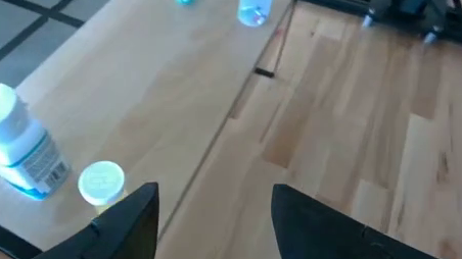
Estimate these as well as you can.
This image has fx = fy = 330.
Q: Looking at the gripper camera image, is the white cap seen at (101, 180) narrower than 10mm?
[a] No [b] Yes
A: a
Q: Holding the camera still, in which sideways direction must the white cap seen at (101, 180) be moved to be centred in the image?
[a] left [b] right
A: b
